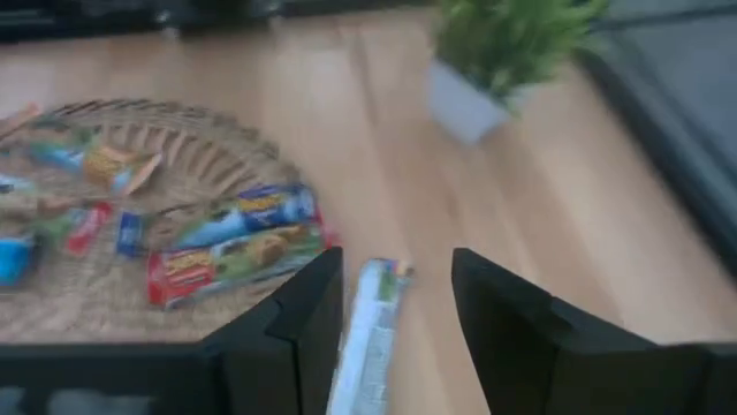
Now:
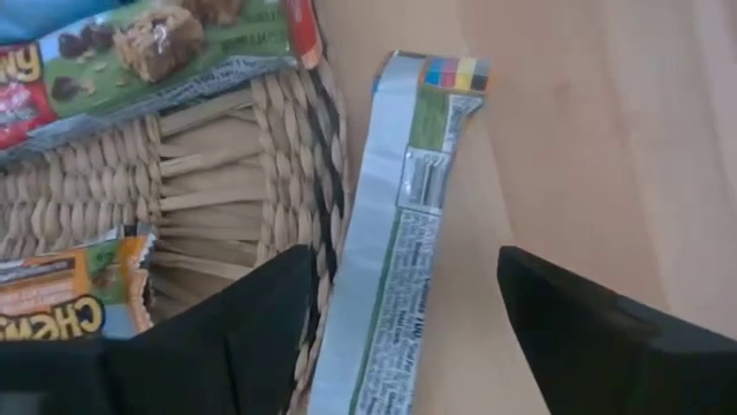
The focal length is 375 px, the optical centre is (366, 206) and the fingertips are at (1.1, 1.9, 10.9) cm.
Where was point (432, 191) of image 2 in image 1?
[388, 322]
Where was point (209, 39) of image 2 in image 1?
[288, 249]
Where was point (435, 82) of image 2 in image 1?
[388, 271]
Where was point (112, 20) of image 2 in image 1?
[248, 240]
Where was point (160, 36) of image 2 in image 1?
[268, 247]
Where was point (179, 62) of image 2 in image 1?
[274, 258]
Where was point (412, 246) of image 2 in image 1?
[378, 348]
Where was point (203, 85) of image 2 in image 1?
[278, 269]
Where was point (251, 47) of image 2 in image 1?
[305, 253]
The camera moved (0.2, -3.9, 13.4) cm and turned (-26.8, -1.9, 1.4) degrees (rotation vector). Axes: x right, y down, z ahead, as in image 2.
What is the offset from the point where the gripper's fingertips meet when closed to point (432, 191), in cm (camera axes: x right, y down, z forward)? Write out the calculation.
Same point in image 1: (388, 322)
Lens distortion: small
Without the rotation = (388, 322) rotated by (26.8, 1.9, -1.4) degrees = (400, 142)
Disparity in y = 142 − 191 = -49 px
Pixels from centre = 142 − 206 = -64 px
Depth = (focal length × move down − pixels from centre × move ahead) / disparity = (375 × (-3.9) − (-64) × 13.4) / (-49) = (-1462.5 − (-857.6)) / (-49) = -604.9 / (-49) = 12.3 cm
Right of the camera = (x − centre x) × depth / focal length = (432 − 366) × 12.3 / 375 = 2.2 cm
Down from the camera = (y − centre y) × depth / focal length = (191 − 206) × 12.3 / 375 = -0.5 cm
From the fingertips = (right, down, depth) − fingertips = (2.2, -0.5, 12.3) − (1.1, 1.9, 10.9) = (1.1, -2.4, 1.4) cm
Between the fingers? no
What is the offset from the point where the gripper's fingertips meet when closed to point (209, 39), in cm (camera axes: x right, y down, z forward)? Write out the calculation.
Same point in image 1: (288, 249)
Lens distortion: small
Without the rotation = (288, 249) rotated by (26.8, 1.9, -1.4) degrees = (296, 70)
Disparity in x = 296 − 209 = 87 px
Pixels from centre = 296 − 366 = -70 px
Depth = (focal length × move right − pixels from centre × move ahead) / disparity = (375 × 0.2 − (-70) × 13.4) / 87 = (75 − (-938)) / 87 = 1013 / 87 = 11.6 cm
Right of the camera = (x − centre x) × depth / focal length = (209 − 366) × 11.6 / 375 = -4.9 cm
Down from the camera = (y − centre y) × depth / focal length = (39 − 206) × 11.6 / 375 = -5.2 cm
From the fingertips = (right, down, depth) − fingertips = (-4.9, -5.2, 11.6) − (1.1, 1.9, 10.9) = (-6.0, -7.1, 0.7) cm
Between the fingers? no
